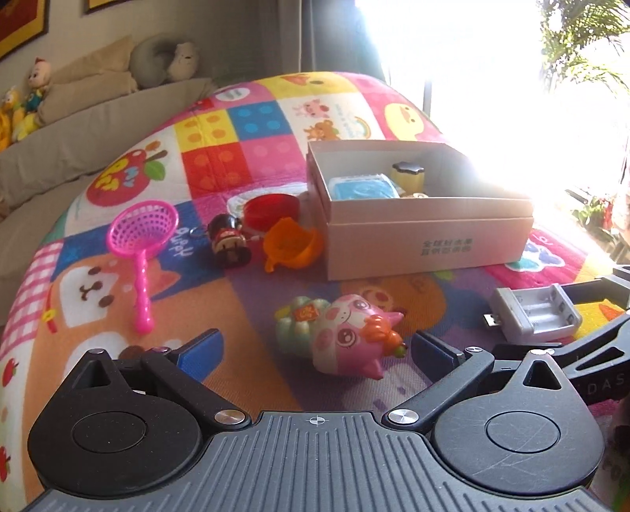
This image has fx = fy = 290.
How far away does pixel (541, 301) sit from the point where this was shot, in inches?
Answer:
About 7.6 inches from the camera.
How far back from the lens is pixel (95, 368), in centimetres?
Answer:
7.3 centimetres, roughly.
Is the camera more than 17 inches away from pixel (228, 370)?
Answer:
no
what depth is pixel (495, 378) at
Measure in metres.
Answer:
Close to 0.080 metres.
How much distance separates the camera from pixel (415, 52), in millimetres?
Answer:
Its depth is about 2342 millimetres.
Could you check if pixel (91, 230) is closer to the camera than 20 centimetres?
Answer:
no
